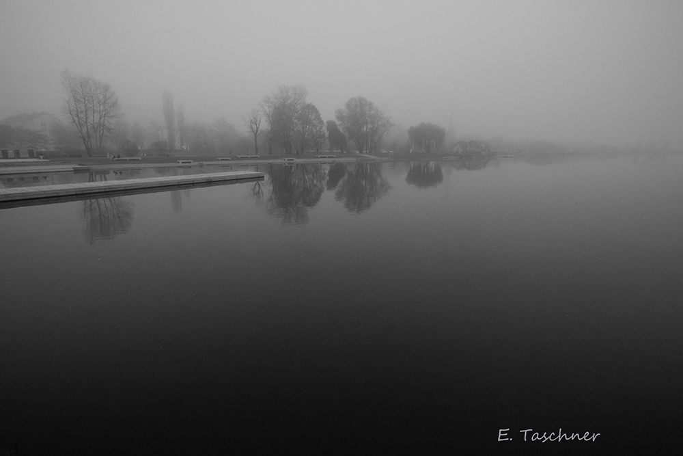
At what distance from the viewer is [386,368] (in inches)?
179

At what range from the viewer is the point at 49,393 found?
404cm

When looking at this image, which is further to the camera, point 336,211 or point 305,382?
point 336,211

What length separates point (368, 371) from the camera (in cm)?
448

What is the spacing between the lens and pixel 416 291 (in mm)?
6852

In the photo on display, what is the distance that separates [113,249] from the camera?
30.6 ft

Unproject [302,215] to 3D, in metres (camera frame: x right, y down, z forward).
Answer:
(-1.55, -0.49, 13.74)

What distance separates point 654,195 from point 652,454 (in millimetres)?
23615

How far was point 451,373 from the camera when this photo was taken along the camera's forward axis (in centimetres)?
444

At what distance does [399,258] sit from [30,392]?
279 inches

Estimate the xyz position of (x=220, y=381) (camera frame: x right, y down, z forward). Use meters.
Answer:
(-1.51, 1.91, 4.27)

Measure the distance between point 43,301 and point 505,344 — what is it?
8.00m

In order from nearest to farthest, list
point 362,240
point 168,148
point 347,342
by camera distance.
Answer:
point 347,342 < point 362,240 < point 168,148

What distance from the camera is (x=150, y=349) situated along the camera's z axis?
16.1 feet

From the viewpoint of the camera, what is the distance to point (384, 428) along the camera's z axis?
11.9 feet

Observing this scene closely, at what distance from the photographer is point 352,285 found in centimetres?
713

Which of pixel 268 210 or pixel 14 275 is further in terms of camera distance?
pixel 268 210

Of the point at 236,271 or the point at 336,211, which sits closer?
the point at 236,271

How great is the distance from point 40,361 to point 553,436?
6398 mm

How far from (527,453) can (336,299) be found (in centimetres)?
373

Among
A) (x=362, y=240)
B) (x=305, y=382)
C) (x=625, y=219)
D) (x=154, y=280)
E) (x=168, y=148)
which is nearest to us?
(x=305, y=382)

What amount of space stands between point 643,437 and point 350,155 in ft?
219

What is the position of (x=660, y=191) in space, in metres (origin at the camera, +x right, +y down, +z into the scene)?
(20.84, -2.41, 22.36)
